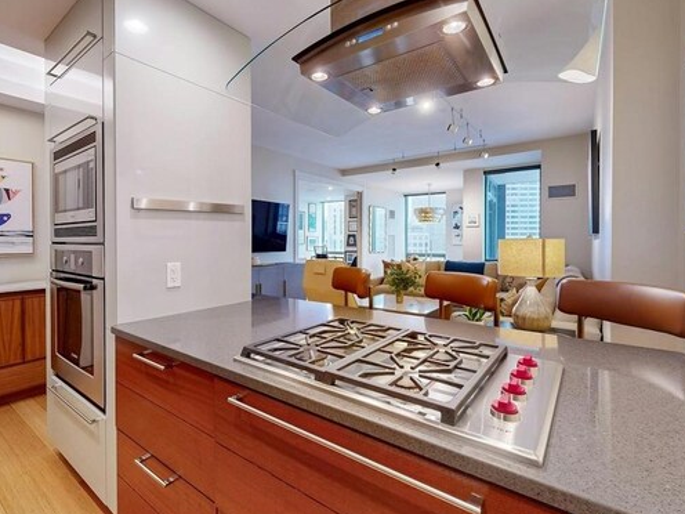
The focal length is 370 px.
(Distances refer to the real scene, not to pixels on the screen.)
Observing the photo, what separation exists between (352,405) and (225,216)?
141 centimetres

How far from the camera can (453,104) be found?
3809 mm

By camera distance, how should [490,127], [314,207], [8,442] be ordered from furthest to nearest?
[314,207], [490,127], [8,442]

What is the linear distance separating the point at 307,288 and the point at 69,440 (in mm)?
2410

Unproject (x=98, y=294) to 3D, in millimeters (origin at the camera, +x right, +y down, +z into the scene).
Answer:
(-1068, 163, 1584)

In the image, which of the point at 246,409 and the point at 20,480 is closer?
the point at 246,409

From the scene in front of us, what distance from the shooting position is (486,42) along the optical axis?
1.03 meters

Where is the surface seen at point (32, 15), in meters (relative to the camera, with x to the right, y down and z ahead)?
(-1.61, -1.25, 1.81)

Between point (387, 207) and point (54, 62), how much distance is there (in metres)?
8.06

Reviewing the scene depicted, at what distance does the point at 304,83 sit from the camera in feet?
8.28

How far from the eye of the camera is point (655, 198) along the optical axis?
68.8 inches

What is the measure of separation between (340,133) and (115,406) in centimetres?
265

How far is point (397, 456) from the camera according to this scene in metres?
0.73

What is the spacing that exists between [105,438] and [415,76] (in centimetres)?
193

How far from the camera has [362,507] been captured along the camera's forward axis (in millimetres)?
773

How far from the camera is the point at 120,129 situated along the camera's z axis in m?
1.49

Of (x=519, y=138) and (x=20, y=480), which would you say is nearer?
(x=20, y=480)

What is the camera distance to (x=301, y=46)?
2091 millimetres

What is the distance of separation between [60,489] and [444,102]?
4126mm

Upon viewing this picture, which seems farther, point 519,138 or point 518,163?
point 518,163

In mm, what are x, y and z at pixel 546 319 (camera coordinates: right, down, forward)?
(852, 259, 1598)

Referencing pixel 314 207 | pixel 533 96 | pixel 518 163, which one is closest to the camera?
pixel 533 96

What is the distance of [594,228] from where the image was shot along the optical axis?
3.57m
